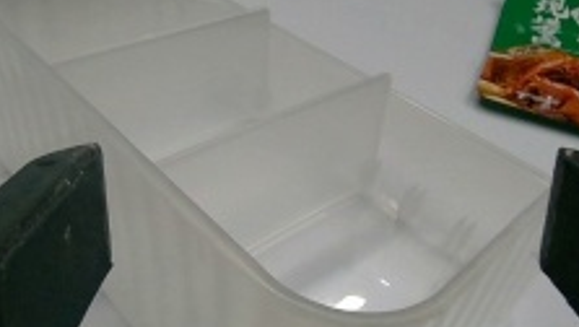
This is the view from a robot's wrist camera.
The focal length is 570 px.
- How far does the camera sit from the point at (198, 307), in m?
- About 0.135 metres.
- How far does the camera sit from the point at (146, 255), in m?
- About 0.150 metres.
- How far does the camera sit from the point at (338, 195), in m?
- About 0.264 metres.
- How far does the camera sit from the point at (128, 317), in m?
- About 0.196 metres.
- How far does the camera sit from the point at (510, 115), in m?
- About 0.351 metres.
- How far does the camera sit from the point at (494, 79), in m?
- About 0.365 metres.
